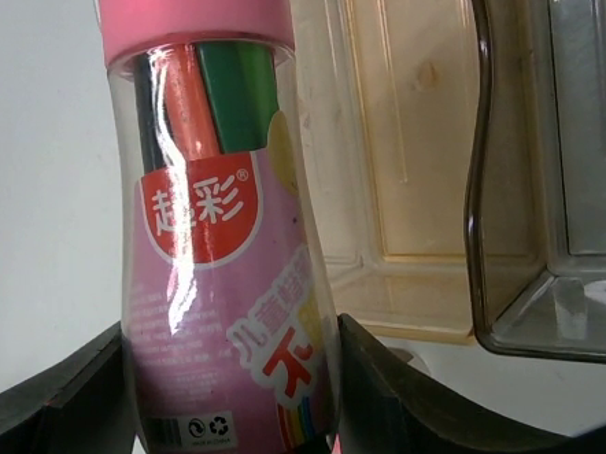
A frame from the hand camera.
the spot at 63,76 range from camera: 38.8 cm
farther one between the spot at 603,198 and the spot at 283,442: the spot at 603,198
larger camera distance the spot at 331,150 or the spot at 195,344: the spot at 331,150
the spot at 209,48 z distance from camera: 10.4 cm
the spot at 480,296 distance from lens: 14.3 cm
Euclidean the spot at 63,76–the spot at 603,198: 35.6 cm
